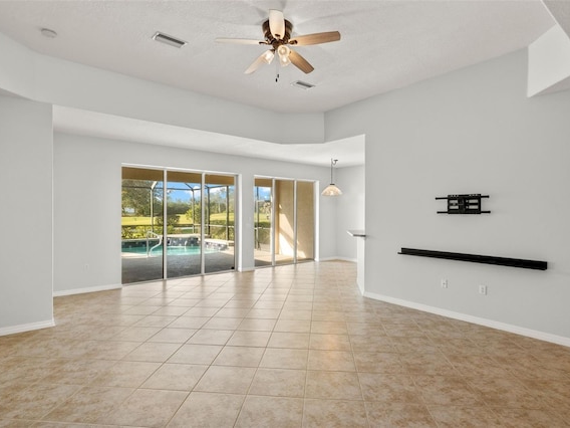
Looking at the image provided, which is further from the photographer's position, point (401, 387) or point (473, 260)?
point (473, 260)

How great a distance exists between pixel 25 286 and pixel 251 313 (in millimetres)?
2814

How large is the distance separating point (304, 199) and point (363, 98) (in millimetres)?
4245

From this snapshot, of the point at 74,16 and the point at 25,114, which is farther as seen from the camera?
the point at 25,114

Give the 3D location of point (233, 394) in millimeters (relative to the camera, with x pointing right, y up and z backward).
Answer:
(-410, -1431, -2507)

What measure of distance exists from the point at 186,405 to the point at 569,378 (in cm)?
322

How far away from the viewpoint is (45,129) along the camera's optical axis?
4040mm

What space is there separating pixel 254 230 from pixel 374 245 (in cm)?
351

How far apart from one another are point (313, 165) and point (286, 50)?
19.8 ft

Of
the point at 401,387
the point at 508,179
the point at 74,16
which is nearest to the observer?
the point at 401,387

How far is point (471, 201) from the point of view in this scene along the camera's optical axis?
162 inches

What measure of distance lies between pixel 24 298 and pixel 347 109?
5570 mm

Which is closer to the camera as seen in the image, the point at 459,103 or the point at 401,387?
the point at 401,387

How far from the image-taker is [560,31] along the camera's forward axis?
3186 millimetres

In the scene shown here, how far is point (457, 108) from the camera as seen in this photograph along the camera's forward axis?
4271 millimetres

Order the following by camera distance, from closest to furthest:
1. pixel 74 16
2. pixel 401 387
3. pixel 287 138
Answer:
pixel 401 387 → pixel 74 16 → pixel 287 138

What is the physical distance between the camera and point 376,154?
525 cm

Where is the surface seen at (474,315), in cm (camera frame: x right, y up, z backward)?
(247, -133, -407)

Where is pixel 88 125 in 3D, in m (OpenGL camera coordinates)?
(-3.10, 1.40, -5.03)

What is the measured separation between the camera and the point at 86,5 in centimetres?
304

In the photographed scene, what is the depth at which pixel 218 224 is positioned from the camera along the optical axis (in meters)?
7.63

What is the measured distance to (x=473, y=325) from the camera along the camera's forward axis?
158 inches

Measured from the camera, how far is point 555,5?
7.19ft
